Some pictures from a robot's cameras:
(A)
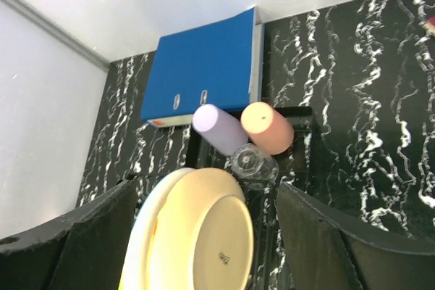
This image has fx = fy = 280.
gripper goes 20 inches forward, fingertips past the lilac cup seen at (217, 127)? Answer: Yes
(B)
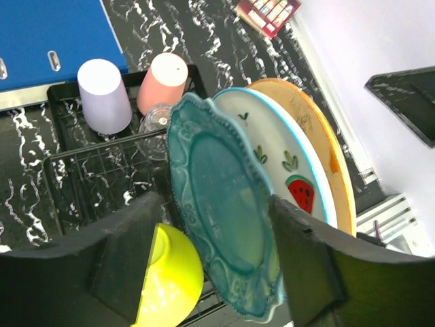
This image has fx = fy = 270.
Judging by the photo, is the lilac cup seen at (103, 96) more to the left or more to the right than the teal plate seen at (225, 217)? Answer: Left
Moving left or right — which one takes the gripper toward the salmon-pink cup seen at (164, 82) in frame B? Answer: Left
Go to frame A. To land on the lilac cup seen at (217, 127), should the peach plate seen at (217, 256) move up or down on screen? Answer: Up
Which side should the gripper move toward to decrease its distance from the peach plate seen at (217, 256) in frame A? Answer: Right
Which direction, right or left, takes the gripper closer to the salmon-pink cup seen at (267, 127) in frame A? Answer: Right
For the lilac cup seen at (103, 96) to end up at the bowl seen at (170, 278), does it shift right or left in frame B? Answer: Right
